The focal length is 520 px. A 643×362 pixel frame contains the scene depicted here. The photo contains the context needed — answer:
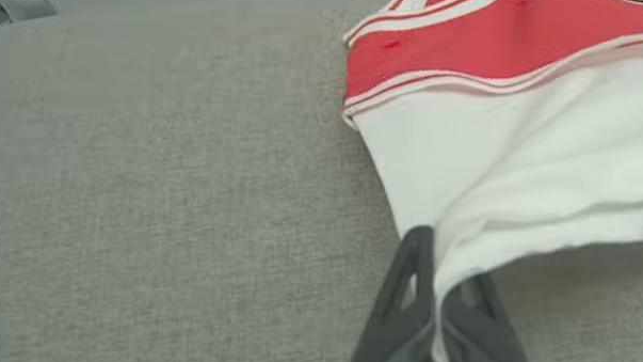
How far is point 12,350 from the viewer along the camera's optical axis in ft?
0.613

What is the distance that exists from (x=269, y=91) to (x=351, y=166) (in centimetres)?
6.5

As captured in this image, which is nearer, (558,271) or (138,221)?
(558,271)

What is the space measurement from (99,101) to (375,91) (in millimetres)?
139

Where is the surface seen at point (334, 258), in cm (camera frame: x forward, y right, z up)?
(18.7, 0.5, -2.8)

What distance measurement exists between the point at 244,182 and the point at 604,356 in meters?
0.147

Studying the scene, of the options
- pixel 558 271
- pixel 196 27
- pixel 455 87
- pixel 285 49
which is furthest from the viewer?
pixel 196 27

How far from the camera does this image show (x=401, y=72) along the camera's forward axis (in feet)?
0.705

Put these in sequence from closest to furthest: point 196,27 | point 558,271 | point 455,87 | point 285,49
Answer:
1. point 558,271
2. point 455,87
3. point 285,49
4. point 196,27

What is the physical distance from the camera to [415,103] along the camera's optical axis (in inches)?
7.74

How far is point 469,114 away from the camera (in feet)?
0.609

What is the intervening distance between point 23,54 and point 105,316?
0.191 meters

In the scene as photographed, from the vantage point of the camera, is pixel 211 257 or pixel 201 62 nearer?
pixel 211 257

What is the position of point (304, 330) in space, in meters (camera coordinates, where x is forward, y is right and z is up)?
(0.171, -0.005, -0.049)

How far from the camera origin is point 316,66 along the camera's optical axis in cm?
26.3

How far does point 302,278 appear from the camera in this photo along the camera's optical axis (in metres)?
0.184

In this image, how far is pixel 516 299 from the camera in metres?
0.164

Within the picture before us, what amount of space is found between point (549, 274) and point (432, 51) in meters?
0.109

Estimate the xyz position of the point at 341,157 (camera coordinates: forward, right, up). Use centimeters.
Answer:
(21.8, 0.9, 1.0)

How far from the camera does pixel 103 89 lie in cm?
27.6

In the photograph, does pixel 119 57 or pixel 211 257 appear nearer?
pixel 211 257

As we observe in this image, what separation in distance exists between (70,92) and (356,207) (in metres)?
0.165

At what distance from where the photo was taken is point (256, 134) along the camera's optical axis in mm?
234
